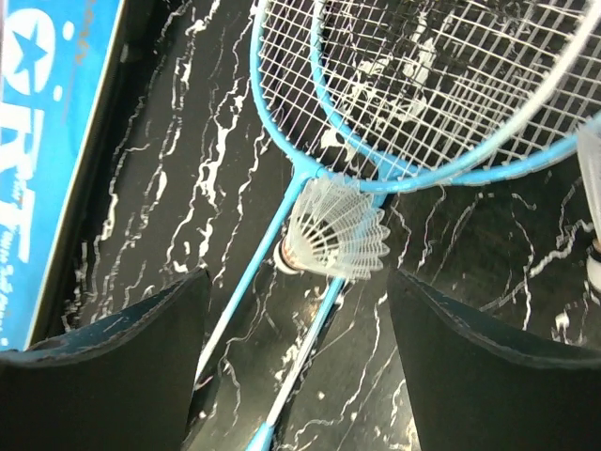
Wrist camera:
The distance between the lens and pixel x=137, y=196 is 0.353 metres.
By my estimate, pixel x=269, y=71 is 0.268 metres from the camera.
Looking at pixel x=427, y=117 and pixel x=85, y=424, the one further back is pixel x=427, y=117.
Pixel x=242, y=285 appears at a camera distance of 0.273 metres.
